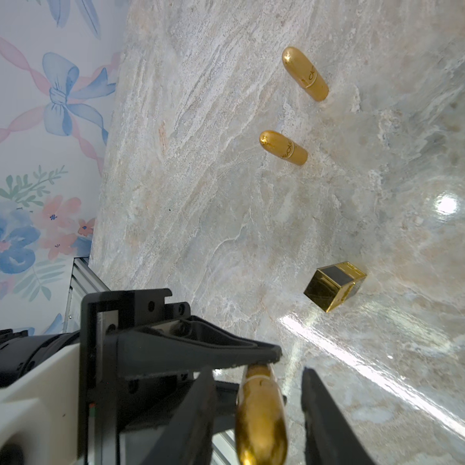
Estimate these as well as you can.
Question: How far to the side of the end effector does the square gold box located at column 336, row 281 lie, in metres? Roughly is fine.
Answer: Right by 0.05 metres.

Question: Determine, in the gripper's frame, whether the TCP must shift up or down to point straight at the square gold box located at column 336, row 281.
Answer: Down.

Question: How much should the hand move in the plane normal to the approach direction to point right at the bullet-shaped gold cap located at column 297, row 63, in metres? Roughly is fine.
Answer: Right by 0.03 metres / up by 0.11 metres.

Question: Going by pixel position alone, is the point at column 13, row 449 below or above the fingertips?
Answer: Below.

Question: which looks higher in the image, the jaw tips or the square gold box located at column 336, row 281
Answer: The square gold box located at column 336, row 281.

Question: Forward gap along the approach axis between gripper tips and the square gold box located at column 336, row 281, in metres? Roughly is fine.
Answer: ~0.09 metres.

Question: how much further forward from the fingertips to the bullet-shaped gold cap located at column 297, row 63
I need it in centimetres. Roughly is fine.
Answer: ~20 centimetres.

